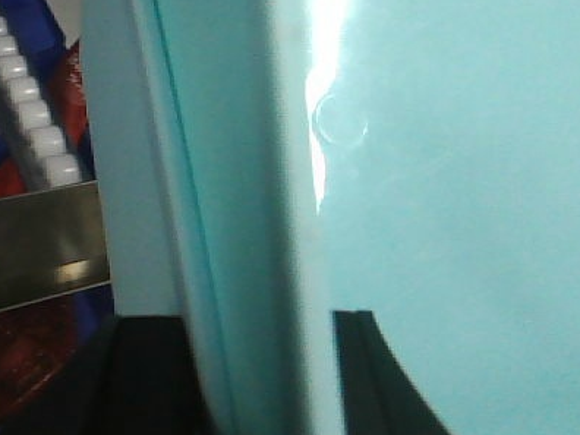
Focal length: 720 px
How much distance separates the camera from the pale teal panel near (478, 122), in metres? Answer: Approximately 0.208 m.
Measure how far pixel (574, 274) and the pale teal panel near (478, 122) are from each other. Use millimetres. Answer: Approximately 55 mm.
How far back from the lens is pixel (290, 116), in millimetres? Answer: Approximately 80 mm.
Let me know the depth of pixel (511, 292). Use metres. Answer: The camera is 0.211 m from pixel (511, 292).
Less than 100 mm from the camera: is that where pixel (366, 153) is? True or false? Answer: False
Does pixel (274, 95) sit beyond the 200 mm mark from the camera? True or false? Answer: False
